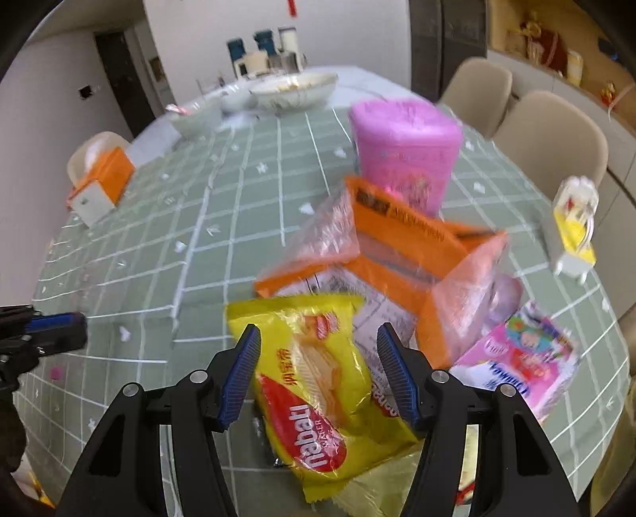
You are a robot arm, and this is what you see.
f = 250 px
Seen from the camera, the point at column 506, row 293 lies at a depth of 13.2 centimeters.
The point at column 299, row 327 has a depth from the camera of 13.5 centimeters.
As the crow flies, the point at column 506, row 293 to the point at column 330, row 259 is 12.7 centimeters.
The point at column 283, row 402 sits 11.0 centimeters from the camera.
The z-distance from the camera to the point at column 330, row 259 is 16.5 centimeters.
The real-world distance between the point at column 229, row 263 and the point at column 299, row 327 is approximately 10.6 centimeters.
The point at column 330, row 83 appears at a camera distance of 35.8 centimeters.
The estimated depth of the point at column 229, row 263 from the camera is 20.7 centimeters.
